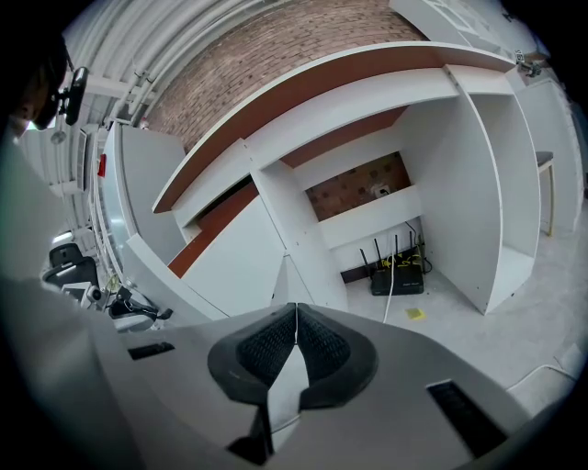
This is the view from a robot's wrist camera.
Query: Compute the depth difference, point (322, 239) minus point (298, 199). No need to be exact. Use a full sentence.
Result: Behind point (298, 199), at a greater camera distance, sits point (322, 239), by 0.16m.
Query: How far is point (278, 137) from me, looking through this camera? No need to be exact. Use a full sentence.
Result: From the lens, point (278, 137) is about 0.24m away.
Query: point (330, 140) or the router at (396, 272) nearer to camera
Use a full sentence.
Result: Looking at point (330, 140) and the router at (396, 272), the camera sits closer to point (330, 140).
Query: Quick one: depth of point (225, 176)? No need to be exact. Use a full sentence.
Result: From the lens, point (225, 176) is about 0.28m away.
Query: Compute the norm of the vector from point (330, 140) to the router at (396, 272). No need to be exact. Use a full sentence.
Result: The estimated distance from the router at (396, 272) to point (330, 140) is 0.70m.
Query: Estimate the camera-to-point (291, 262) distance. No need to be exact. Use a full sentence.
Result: Relative to the camera, point (291, 262) sits at a depth of 0.30m.
